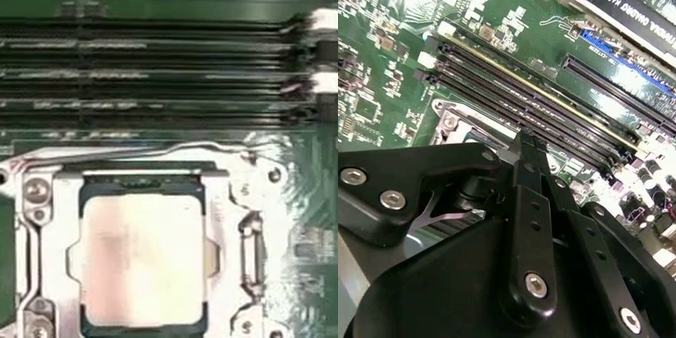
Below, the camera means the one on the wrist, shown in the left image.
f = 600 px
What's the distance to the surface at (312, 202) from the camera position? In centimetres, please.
Around 21.8 cm.
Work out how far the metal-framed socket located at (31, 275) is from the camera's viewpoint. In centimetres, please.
19.2 cm or so.
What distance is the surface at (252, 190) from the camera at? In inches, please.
Maybe 8.2 in.
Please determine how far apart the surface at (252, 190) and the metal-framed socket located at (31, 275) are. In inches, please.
Around 3.1 in, point to point.
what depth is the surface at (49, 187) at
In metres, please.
Maybe 0.193 m.
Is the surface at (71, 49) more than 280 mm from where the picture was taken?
No.
